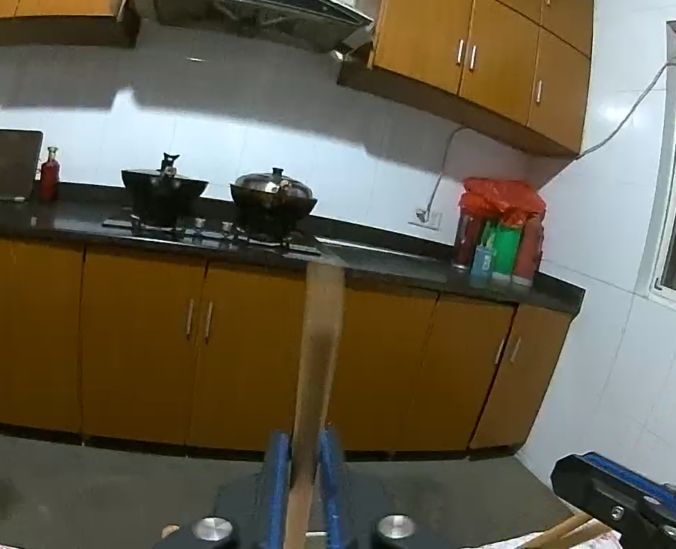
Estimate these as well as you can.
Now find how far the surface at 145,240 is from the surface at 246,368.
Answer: 0.53 m
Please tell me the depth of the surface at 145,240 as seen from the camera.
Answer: 1.21 m
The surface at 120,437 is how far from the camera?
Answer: 1.31 m
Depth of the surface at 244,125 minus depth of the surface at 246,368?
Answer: 0.37 m
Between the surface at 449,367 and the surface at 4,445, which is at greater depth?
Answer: The surface at 449,367
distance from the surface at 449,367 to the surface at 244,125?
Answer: 1.28 m
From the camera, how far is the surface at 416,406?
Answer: 1.64 m
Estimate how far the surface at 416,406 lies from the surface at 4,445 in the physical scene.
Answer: 1.55 m
